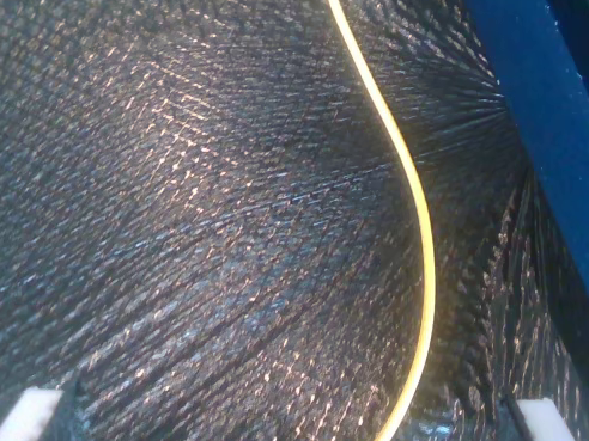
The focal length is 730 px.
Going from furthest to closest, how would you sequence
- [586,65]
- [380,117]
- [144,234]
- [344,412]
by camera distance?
1. [586,65]
2. [380,117]
3. [144,234]
4. [344,412]

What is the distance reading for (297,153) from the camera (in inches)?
17.43

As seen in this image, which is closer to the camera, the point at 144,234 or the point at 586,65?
the point at 144,234

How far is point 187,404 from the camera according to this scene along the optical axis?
387mm

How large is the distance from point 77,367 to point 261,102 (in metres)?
0.191

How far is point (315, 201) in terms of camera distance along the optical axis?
1.417 ft

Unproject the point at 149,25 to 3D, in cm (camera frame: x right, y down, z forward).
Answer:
(-9.2, -12.3, 46.3)

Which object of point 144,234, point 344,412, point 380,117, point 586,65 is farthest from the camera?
point 586,65

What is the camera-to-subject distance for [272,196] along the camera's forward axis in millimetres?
432

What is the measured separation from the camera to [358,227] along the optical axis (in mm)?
427

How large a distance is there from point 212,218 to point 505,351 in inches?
7.11

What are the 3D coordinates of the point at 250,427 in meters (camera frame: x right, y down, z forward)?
(-0.023, 0.109, 0.385)

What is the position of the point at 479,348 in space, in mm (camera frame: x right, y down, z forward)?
(101, 70, 400)

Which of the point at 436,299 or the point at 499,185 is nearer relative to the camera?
the point at 436,299

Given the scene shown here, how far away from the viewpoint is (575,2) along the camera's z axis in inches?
19.98

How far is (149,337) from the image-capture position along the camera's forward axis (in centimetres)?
39.8

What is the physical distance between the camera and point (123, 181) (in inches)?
16.96

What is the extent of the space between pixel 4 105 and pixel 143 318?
0.158 m

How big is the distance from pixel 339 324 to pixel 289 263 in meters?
0.045

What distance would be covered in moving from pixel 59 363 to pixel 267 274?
0.122 m

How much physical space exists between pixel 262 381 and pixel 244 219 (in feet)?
0.310

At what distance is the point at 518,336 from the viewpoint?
1.321ft

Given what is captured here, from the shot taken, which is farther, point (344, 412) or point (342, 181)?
point (342, 181)
